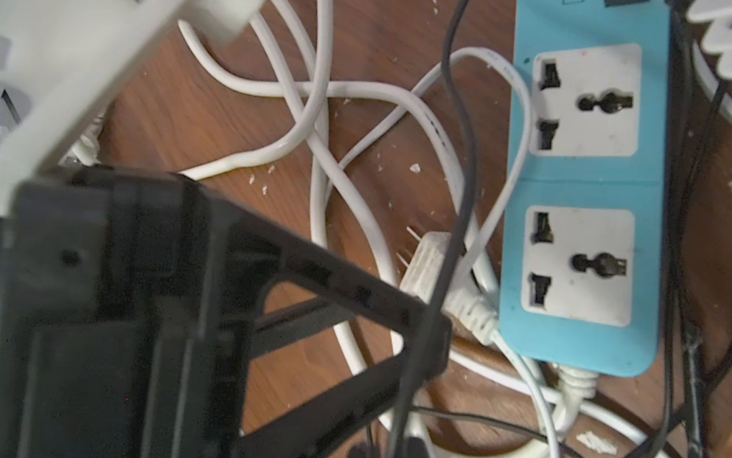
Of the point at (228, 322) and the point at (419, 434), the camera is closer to the point at (228, 322).
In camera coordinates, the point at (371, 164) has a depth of 9.2 inches.
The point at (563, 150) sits 6.4 inches from the camera.
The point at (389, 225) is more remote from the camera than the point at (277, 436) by 4.5 inches.
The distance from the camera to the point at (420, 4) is 8.6 inches.
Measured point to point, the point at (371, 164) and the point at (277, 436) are 5.6 inches apart.
